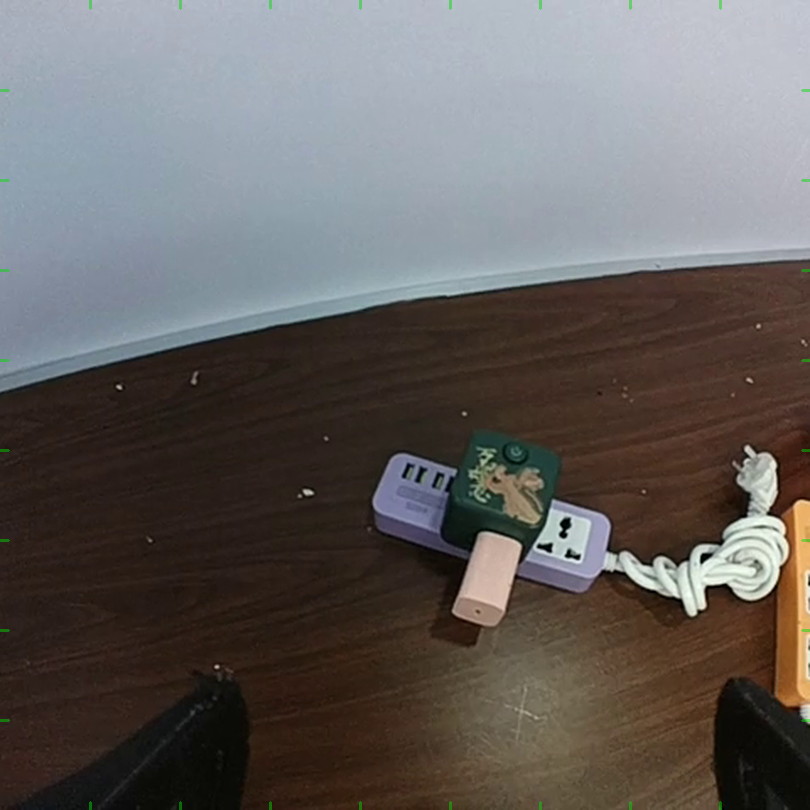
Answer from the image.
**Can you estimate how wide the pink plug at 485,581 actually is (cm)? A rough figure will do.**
3 cm

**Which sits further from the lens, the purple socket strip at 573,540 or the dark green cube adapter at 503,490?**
the purple socket strip

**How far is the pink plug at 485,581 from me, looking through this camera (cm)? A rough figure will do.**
30 cm

